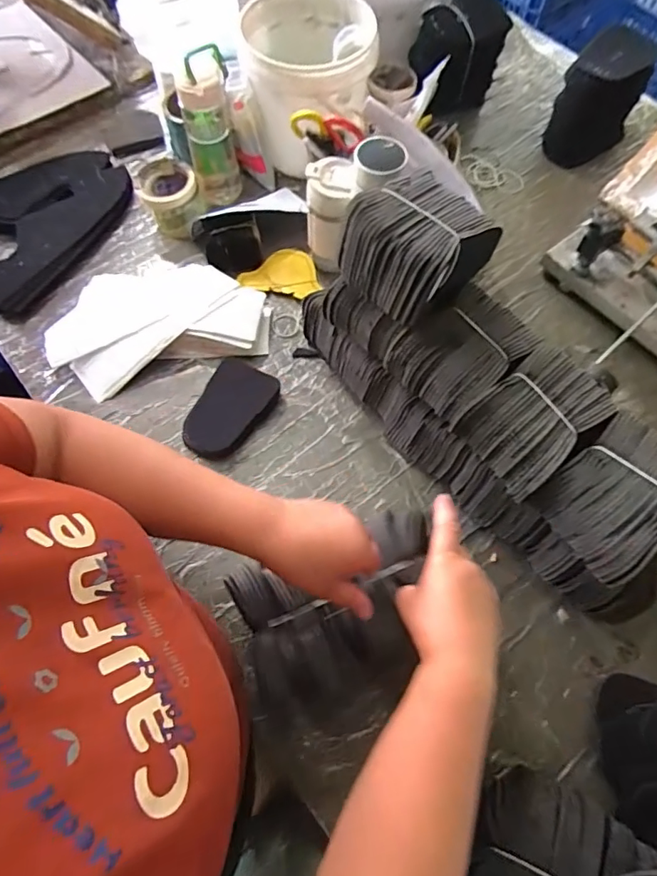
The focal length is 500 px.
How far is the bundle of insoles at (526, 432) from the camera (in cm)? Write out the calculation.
Edge pixels: (488, 465), (585, 370)
True size: about 15.0 cm
Size in the image = sqrt((585 - 488)^2 + (465 - 370)^2) = 136 px
Depth = focal length * true size / size in the image = 500 * 15.0 / 136 = 55.1 cm
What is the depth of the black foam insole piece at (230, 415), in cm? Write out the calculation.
Edge pixels: (256, 368), (200, 458)
True size: about 14.7 cm
Size in the image = sqrt((256 - 200)^2 + (458 - 368)^2) = 106 px
Depth = focal length * true size / size in the image = 500 * 14.7 / 106 = 69.3 cm
